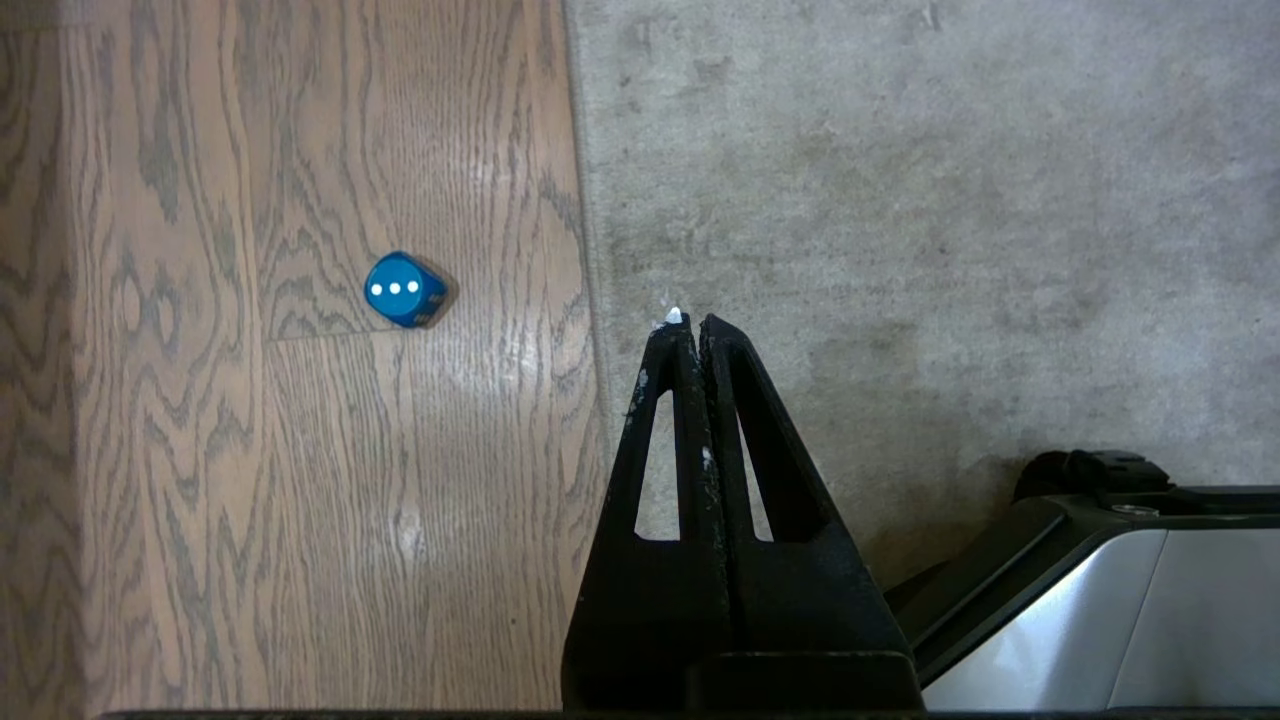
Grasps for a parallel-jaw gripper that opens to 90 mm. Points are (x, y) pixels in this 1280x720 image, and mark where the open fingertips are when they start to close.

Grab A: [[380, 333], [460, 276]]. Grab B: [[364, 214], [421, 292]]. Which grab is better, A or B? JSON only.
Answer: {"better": "A", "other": "finger_hits_object"}

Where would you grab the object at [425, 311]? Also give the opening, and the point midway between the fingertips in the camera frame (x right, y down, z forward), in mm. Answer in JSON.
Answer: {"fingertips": [[360, 282], [458, 306]], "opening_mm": 85, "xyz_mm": [-193, -58, 546]}

